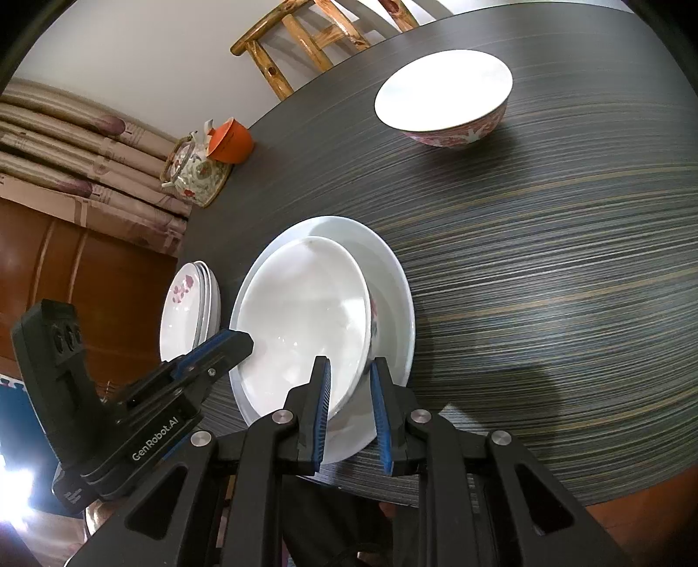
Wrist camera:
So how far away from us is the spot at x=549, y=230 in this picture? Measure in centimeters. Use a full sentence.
Along the camera's viewing axis, the spot at x=549, y=230 is 13.1 cm out.
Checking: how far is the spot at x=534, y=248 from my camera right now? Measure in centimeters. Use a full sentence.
The camera sees the spot at x=534, y=248 at a depth of 13.6 cm.
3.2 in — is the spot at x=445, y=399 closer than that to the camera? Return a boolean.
False
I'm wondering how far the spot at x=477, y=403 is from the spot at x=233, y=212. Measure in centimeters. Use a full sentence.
The vector from the spot at x=233, y=212 to the spot at x=477, y=403 has a length of 41.2 cm.
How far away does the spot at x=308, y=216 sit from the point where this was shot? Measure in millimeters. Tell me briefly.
The spot at x=308, y=216 sits 268 mm from the camera.
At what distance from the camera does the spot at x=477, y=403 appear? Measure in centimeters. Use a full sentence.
In camera coordinates, the spot at x=477, y=403 has a depth of 13.8 cm.
